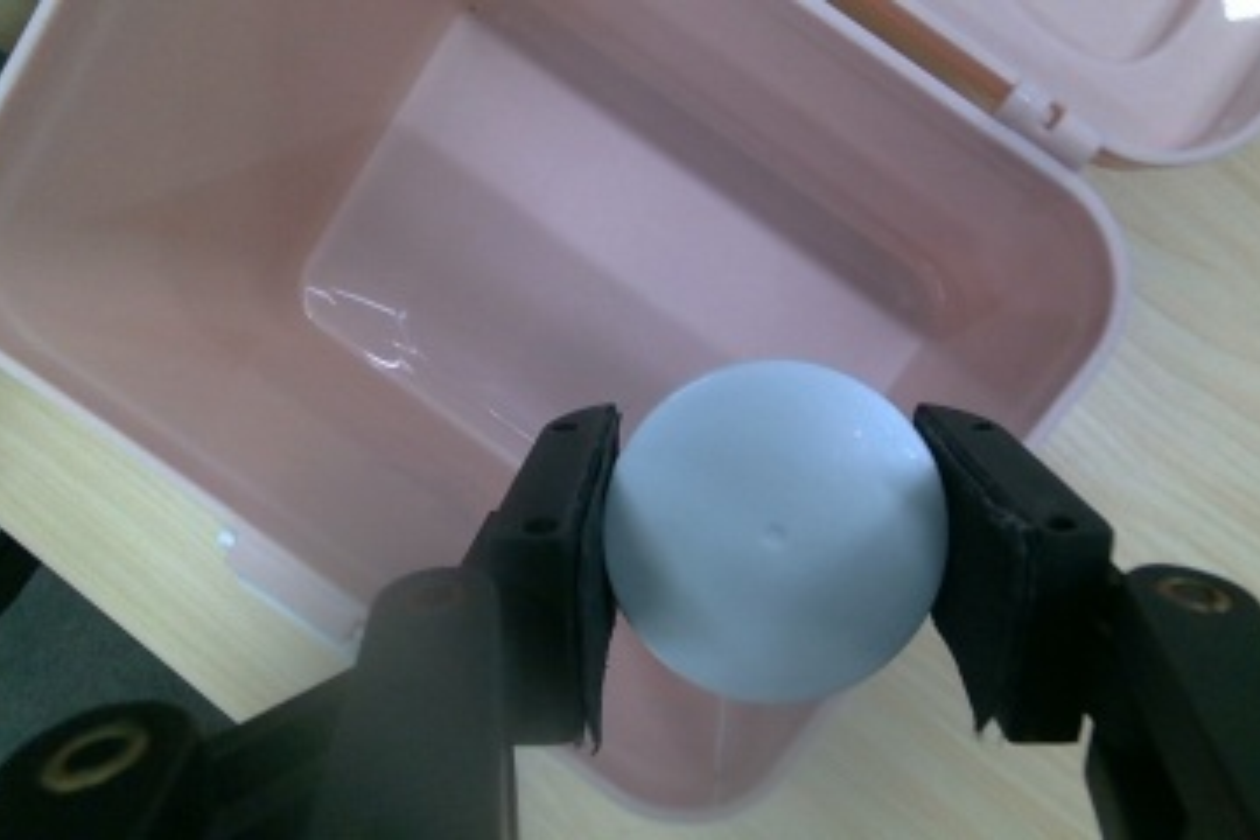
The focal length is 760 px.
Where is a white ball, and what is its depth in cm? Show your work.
Pixel: (775, 523)
Opposite edges: (777, 362), (777, 701)
Size in the image = 701 − 362 = 339 px
Physical size ≈ 3.9 cm
Distance from the camera = focal length × physical size / size in the image = 760 × 3.9 / 339 = 8.7 cm
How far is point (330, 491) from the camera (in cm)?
19.9
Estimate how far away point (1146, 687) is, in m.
0.062
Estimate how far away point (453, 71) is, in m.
0.272
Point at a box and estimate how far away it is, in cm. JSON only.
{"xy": [362, 232], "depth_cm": 28.1}
